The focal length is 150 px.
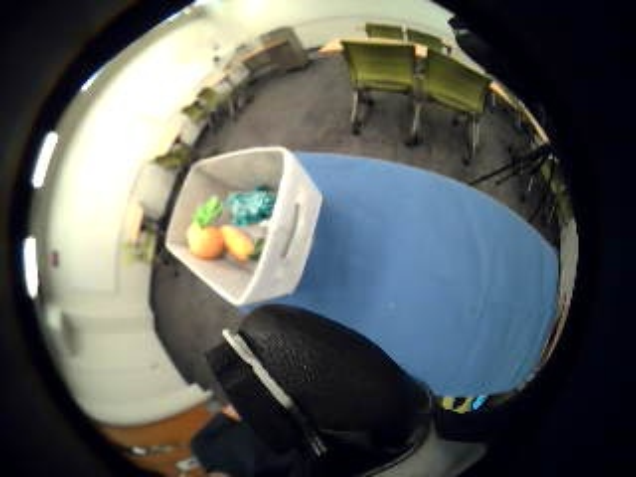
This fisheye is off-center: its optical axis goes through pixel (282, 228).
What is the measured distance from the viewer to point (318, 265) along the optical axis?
1.139ft

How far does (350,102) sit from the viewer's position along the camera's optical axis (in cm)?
121.1

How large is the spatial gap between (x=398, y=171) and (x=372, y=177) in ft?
0.214

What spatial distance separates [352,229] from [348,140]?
1191 mm

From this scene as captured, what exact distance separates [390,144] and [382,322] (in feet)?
4.157

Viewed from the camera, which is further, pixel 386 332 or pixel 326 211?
pixel 326 211

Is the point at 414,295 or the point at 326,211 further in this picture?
the point at 326,211

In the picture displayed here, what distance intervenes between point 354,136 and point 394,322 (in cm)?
138.4

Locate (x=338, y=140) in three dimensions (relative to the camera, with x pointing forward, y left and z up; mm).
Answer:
(1196, -495, 781)

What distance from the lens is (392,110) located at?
960 mm

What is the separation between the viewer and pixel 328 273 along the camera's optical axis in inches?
13.07

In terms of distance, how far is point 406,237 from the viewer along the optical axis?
0.261 meters

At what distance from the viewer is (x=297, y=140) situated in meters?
1.447

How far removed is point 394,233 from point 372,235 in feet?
0.154

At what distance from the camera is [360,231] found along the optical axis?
0.315 m

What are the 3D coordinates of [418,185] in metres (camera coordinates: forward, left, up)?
(0.261, -0.299, 0.094)

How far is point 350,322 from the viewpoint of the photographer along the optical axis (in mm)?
279

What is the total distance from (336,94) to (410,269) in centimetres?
198.2

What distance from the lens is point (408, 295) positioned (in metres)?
0.232

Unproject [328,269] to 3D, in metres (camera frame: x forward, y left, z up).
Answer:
(0.334, -0.104, -0.093)
